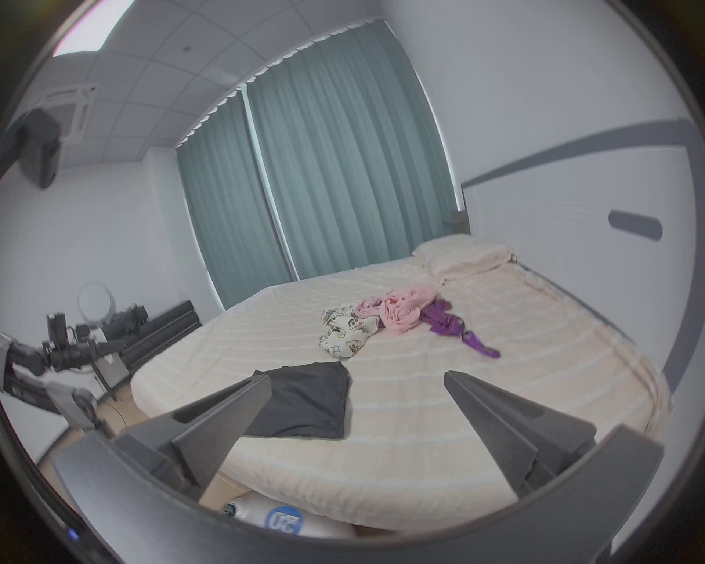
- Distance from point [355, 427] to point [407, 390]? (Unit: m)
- They're about 0.134m apart.
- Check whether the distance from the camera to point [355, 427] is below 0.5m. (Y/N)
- Y.
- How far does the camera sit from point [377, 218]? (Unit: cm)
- 171.2cm.
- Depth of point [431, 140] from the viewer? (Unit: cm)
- The depth is 135.5cm.
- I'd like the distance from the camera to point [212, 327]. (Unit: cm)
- Depth: 110.9cm.
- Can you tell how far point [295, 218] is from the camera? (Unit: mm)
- 1894mm from the camera.
